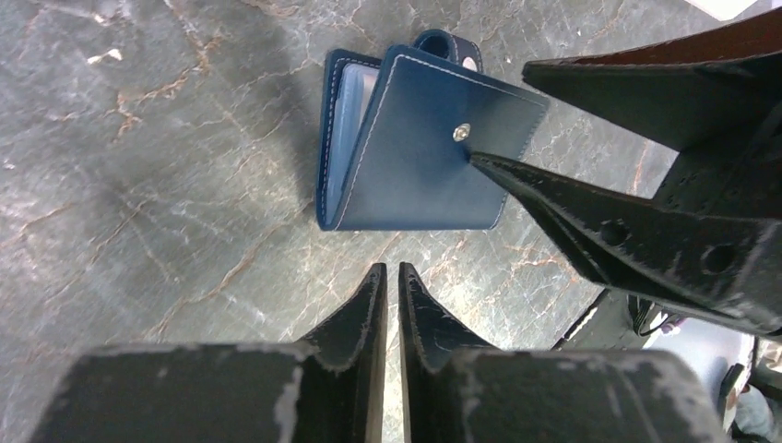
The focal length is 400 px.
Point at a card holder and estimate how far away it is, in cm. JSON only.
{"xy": [444, 111], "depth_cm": 16.0}
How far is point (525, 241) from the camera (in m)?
0.27
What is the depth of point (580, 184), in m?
0.14
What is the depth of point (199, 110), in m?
0.14
